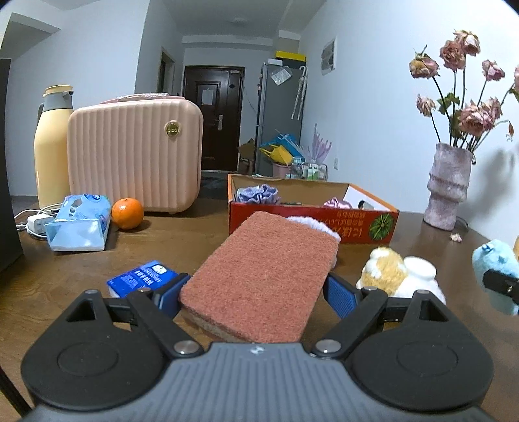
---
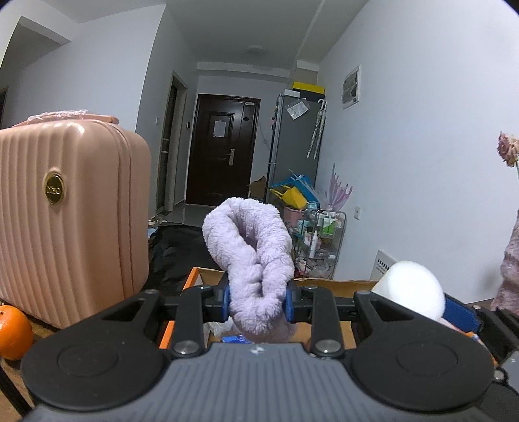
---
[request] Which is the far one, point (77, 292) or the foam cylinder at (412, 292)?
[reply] point (77, 292)
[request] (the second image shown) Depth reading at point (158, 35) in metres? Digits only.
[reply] 1.911
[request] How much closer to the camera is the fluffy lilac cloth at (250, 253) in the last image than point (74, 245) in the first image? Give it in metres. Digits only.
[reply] 0.163
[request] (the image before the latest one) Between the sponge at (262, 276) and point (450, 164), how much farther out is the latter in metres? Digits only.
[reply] 0.364
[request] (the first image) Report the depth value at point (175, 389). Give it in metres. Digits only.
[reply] 0.042
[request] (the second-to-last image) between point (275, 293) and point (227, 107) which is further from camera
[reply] point (227, 107)
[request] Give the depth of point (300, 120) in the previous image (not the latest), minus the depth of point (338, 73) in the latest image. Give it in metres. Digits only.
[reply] 0.750
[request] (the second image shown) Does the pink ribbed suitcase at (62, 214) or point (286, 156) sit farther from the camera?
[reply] point (286, 156)
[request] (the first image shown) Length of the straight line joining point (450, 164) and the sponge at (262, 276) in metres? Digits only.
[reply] 0.658
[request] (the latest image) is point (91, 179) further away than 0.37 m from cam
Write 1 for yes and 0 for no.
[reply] 0
